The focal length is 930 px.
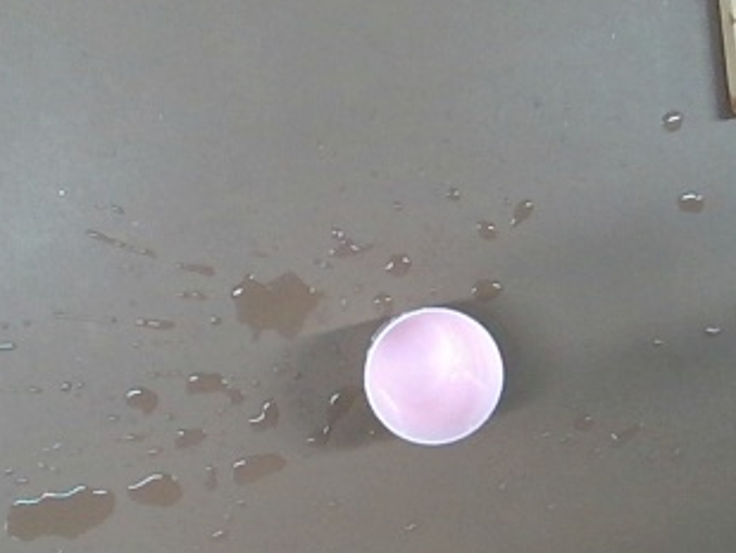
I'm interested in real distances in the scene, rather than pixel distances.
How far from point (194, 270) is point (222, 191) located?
0.171ft

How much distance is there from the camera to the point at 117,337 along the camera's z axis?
0.577 metres

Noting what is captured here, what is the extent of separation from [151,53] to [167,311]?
0.157 m

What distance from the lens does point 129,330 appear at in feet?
1.895

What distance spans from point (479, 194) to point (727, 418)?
22.1cm

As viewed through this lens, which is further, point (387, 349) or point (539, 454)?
point (539, 454)

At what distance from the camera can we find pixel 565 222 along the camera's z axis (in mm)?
600

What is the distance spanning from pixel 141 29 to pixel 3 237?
6.02 inches

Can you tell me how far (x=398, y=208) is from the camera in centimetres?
58.9

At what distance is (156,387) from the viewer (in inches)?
22.89

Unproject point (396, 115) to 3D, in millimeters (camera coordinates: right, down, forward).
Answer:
(16, -97, 585)

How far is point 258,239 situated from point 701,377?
30.0 cm

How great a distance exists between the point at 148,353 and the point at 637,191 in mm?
324

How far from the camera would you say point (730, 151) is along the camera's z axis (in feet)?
1.991

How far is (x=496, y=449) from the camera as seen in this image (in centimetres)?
60.6

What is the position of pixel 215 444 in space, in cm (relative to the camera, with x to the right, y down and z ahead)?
(-9.9, 10.9, 58.8)

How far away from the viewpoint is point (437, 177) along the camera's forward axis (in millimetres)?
590

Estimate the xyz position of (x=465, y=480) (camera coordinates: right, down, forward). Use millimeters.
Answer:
(64, 134, 605)

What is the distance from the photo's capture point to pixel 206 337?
0.583 meters
